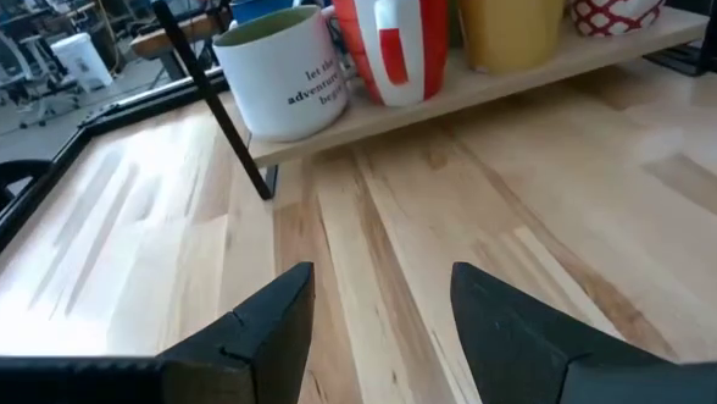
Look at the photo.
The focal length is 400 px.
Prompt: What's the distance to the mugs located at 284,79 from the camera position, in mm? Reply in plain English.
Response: Measured from the camera, the mugs located at 284,79 is 317 millimeters away.

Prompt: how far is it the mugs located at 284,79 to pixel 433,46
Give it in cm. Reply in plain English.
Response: As the crow flies, the mugs located at 284,79 to pixel 433,46 is 12.0 centimeters.

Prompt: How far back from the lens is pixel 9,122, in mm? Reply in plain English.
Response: The range from the camera to pixel 9,122 is 4620 millimeters.

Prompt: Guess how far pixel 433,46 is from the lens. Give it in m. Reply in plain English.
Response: The z-distance from the camera to pixel 433,46 is 0.314 meters.

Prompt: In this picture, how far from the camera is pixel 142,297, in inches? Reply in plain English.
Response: Along the camera's viewing axis, pixel 142,297 is 12.2 inches out.

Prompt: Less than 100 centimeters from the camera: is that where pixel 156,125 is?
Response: yep

